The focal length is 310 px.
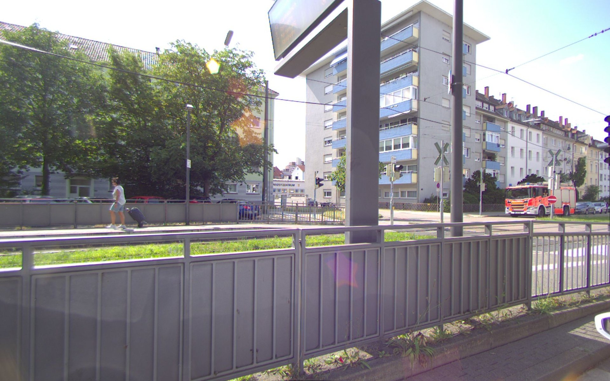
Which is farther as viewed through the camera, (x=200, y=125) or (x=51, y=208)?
(x=200, y=125)

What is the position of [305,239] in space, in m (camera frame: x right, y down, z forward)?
(-0.05, 1.43, 9.91)

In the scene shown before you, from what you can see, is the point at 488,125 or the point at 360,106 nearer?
the point at 360,106

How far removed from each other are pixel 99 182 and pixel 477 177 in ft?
140

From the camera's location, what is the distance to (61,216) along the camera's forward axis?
10.6 m

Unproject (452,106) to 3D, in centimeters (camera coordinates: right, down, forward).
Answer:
(145, -83, 312)

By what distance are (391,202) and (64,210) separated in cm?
3443

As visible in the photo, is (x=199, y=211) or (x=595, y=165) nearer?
(x=199, y=211)

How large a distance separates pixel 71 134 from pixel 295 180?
177ft

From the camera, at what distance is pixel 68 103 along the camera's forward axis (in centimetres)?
2084

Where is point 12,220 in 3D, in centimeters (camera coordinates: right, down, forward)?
(-948, 85, 1007)

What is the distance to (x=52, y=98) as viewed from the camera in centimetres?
1895

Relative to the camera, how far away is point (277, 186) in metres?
70.5

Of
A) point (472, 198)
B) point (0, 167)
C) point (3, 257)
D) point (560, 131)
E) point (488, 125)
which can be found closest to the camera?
point (3, 257)

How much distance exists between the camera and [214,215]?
1311 centimetres

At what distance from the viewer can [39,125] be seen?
18.0m

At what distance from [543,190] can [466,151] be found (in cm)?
1502

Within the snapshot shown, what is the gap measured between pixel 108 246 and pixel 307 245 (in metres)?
5.30

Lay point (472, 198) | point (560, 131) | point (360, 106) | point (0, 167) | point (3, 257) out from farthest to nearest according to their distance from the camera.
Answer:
point (560, 131) → point (472, 198) → point (0, 167) → point (3, 257) → point (360, 106)

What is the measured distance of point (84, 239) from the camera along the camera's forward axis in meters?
8.94

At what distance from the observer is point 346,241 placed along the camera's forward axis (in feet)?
32.0

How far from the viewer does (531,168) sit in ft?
185

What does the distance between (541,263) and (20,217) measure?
14.5 metres
